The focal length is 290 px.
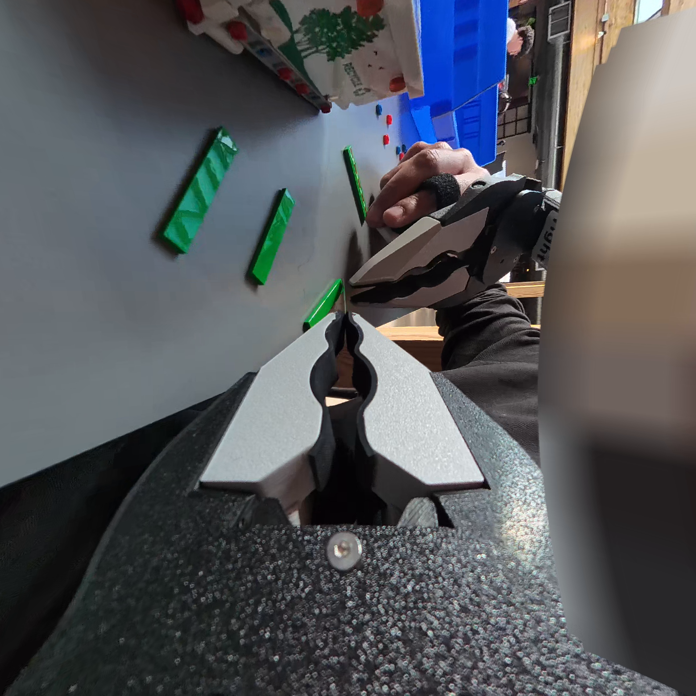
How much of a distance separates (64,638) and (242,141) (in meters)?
0.139

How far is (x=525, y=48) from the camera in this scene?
456.8 cm

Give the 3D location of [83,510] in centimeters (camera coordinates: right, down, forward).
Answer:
(-6.2, 3.8, 6.9)

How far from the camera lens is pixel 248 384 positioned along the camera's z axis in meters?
0.091

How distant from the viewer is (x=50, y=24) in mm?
61

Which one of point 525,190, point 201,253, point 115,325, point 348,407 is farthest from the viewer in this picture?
point 348,407

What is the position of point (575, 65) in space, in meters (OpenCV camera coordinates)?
(3.647, -4.517, 4.674)

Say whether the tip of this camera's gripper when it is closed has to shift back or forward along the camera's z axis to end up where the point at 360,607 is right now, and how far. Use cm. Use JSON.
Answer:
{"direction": "back", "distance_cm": 10.9}

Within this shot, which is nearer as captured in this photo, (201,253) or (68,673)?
(68,673)

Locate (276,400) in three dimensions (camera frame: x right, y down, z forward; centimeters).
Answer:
(-2.1, 1.5, 8.5)

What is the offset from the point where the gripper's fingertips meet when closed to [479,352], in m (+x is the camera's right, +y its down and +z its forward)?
(0.191, 0.022, 0.273)

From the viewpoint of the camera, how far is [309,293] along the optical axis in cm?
15.7

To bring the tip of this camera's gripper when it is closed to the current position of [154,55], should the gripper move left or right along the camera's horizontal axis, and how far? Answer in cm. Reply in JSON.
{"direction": "left", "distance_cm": 5.4}

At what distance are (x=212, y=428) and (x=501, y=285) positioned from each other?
51.1cm

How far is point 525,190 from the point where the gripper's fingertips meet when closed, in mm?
158

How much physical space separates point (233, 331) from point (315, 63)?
0.112 metres

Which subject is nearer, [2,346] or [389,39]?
[2,346]

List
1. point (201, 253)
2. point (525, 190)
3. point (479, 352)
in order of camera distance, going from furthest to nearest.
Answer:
point (479, 352) → point (525, 190) → point (201, 253)

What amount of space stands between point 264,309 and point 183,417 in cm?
5.2

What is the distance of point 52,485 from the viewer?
6.4cm

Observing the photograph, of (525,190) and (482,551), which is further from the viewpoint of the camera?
(525,190)

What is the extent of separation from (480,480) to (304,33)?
146 mm

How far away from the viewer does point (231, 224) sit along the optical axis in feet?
0.352

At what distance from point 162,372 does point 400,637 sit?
0.083m

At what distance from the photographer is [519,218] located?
0.683 feet

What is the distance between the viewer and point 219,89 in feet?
0.331

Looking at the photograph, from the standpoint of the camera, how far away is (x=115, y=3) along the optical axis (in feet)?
0.236
